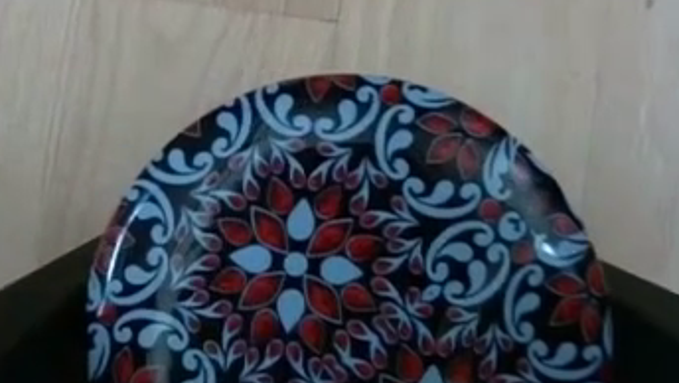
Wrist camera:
The difference in camera distance, pixel (176,54) minus pixel (490,301), is 37mm.
From the camera's viewpoint, the farther of pixel (121,89) and the round tin at (346,281) is pixel (121,89).
The z-distance from the camera to pixel (614,6) is 120mm.
